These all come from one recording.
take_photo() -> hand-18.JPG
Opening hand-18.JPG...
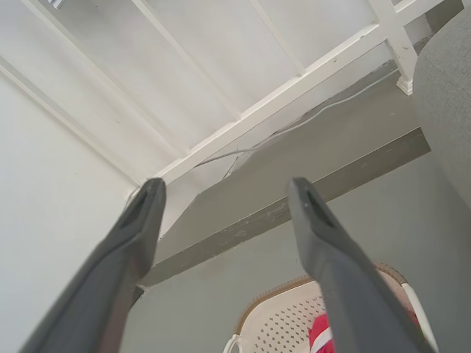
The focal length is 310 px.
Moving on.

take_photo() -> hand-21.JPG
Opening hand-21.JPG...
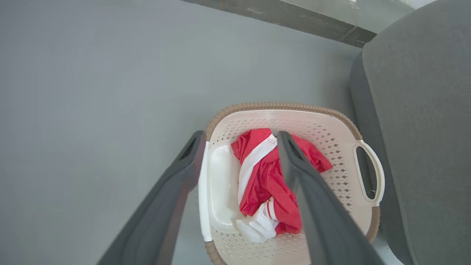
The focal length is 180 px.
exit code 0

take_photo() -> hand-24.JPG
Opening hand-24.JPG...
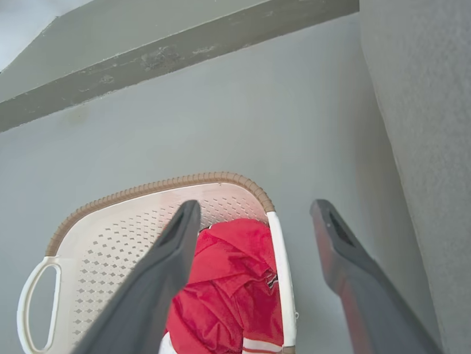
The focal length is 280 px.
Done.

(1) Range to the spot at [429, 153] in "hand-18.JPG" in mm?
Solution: 671 mm.
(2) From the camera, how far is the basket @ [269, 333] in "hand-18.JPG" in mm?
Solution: 539 mm.
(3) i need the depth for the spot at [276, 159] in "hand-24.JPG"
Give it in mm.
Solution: 429 mm.
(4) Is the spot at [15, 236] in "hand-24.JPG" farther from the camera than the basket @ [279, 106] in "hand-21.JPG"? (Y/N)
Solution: Y.
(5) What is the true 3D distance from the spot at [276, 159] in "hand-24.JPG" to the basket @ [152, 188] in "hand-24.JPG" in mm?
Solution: 193 mm.
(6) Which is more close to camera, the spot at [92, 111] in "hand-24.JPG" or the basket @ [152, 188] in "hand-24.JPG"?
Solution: The basket @ [152, 188] in "hand-24.JPG".
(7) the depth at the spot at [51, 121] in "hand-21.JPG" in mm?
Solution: 292 mm.
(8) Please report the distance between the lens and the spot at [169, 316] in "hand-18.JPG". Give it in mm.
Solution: 875 mm.
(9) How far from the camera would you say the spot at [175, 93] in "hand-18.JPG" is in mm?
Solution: 1024 mm.
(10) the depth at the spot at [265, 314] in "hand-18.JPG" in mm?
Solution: 532 mm.
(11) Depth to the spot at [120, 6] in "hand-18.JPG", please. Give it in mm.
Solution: 864 mm.
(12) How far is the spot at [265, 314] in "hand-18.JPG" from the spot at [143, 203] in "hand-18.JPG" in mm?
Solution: 496 mm.
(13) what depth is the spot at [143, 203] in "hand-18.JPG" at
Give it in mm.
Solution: 96 mm.
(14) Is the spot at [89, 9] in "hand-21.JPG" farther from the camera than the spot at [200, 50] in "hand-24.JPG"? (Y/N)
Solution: N.
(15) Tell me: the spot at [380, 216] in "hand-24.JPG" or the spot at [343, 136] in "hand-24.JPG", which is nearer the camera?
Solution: The spot at [380, 216] in "hand-24.JPG".
